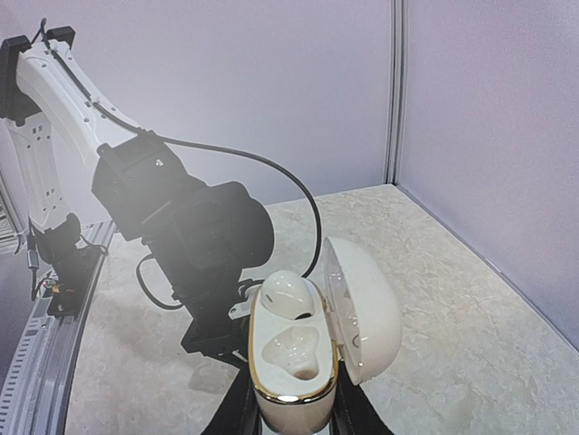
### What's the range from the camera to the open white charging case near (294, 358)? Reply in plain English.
In camera coordinates, the open white charging case near (294, 358) has a depth of 7.2 cm.

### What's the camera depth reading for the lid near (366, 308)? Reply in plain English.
The estimated depth of the lid near (366, 308) from the camera is 7.0 cm.

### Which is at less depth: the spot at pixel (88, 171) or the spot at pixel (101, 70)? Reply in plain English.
Of the spot at pixel (101, 70) and the spot at pixel (88, 171), the one nearer the lens is the spot at pixel (88, 171).

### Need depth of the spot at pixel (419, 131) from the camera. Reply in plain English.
The scene depth at the spot at pixel (419, 131) is 67.1 cm.

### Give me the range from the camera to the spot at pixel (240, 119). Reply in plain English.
The depth of the spot at pixel (240, 119) is 65.8 cm.

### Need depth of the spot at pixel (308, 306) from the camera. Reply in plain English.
The camera sees the spot at pixel (308, 306) at a depth of 8.4 cm.

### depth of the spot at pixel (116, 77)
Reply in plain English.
Measured from the camera, the spot at pixel (116, 77) is 53.4 cm away.

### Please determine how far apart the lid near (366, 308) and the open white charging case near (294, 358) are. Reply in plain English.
Between the lid near (366, 308) and the open white charging case near (294, 358), the distance is 2.2 cm.

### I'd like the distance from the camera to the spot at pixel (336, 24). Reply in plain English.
The range from the camera to the spot at pixel (336, 24) is 59.9 cm.

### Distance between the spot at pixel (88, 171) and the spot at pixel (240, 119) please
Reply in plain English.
The distance of the spot at pixel (88, 171) from the spot at pixel (240, 119) is about 46.5 cm.

